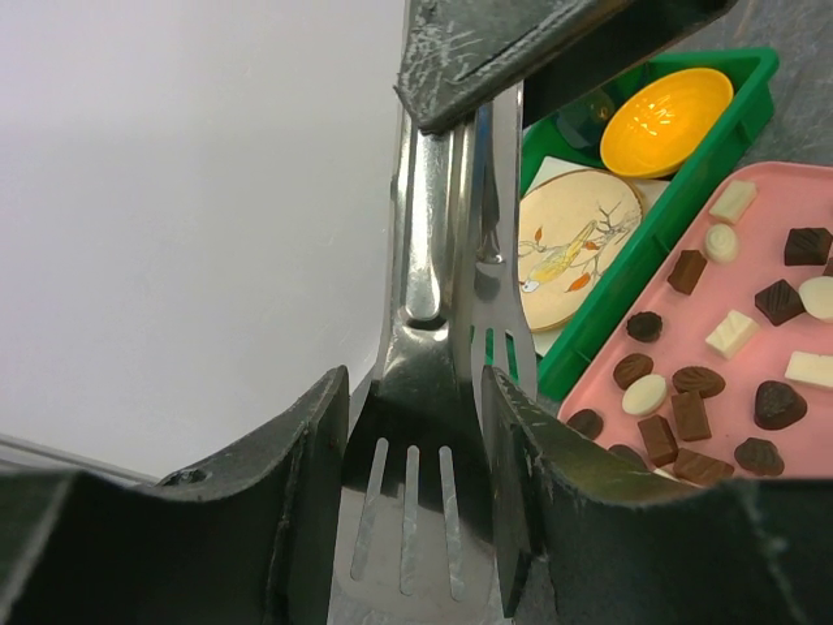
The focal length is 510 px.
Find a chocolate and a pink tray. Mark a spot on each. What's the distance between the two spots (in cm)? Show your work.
Chocolate: at (778, 405), depth ≈ 34.3 cm
Pink tray: at (762, 267), depth ≈ 41.0 cm
Gap in the image plane ≈ 10.5 cm
Depth gap = 41.0 - 34.3 = 6.7 cm
Total distance = √(gap in the image plane² + depth gap²) = √(10.5² + 6.7²) = 12.5 cm
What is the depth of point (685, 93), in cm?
50.0
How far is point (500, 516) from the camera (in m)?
0.126
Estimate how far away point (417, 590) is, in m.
0.139
